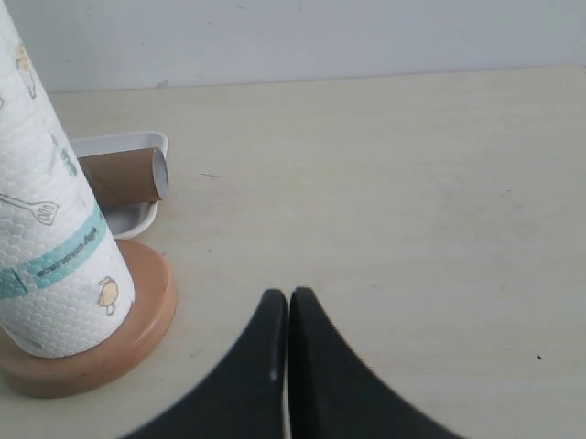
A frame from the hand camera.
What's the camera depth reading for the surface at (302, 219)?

about 40.5 centimeters

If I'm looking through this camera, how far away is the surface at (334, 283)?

about 34.1 centimeters

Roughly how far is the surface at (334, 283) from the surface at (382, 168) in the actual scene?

about 16.3 centimeters

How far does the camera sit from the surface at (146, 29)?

about 62.2 centimeters

